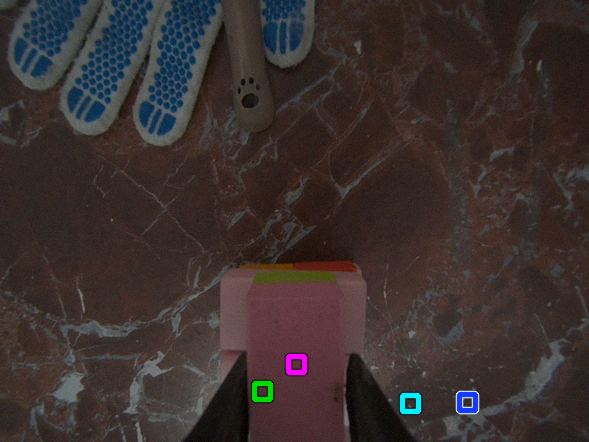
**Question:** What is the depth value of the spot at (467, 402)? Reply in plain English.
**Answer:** The depth is 15.3 cm.

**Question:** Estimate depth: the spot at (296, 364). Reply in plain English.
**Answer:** Estimated at 7.3 cm.

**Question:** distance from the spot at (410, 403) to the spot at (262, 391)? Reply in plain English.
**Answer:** About 12.7 cm apart.

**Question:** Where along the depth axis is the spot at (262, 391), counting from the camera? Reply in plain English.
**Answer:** I'd say 7.4 cm.

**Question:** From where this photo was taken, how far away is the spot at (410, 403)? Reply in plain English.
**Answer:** Looks like 15.3 cm.

